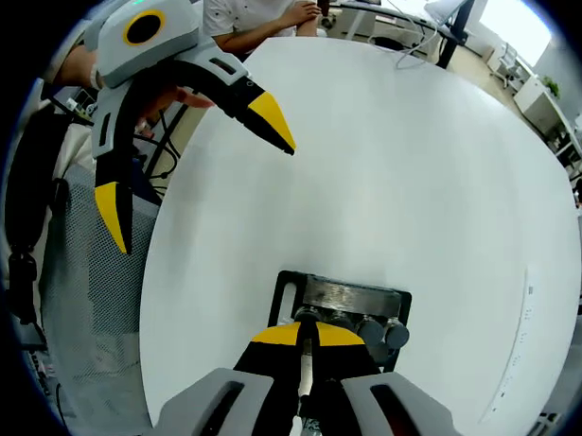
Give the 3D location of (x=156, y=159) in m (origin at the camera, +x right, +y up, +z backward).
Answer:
(-0.942, 0.420, -1.135)

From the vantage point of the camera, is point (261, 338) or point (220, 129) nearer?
point (261, 338)

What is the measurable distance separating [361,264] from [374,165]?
115mm

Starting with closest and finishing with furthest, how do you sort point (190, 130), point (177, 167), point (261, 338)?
point (261, 338), point (177, 167), point (190, 130)

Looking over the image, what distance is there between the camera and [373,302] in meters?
0.134

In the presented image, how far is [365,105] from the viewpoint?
24.4cm

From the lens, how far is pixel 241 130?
249 mm

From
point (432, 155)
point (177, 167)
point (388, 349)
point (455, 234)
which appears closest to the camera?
point (388, 349)

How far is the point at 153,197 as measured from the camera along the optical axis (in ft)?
0.873

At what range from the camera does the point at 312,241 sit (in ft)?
0.641

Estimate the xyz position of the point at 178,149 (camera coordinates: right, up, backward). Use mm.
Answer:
(-796, 486, -1200)

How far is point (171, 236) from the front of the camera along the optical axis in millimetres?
216

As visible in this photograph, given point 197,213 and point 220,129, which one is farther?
point 220,129

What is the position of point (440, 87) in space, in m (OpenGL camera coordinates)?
(0.294, 0.273, -0.256)

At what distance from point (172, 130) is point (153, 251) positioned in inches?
56.27

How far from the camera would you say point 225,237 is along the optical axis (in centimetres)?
20.7

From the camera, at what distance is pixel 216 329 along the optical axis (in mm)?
179

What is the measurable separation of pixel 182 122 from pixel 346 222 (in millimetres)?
1621

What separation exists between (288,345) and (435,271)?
7.21 inches

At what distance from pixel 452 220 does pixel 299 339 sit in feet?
0.725

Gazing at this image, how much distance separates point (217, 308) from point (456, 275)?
0.269 m

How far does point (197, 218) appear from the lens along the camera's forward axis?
0.218 metres

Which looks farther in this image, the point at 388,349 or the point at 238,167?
the point at 238,167
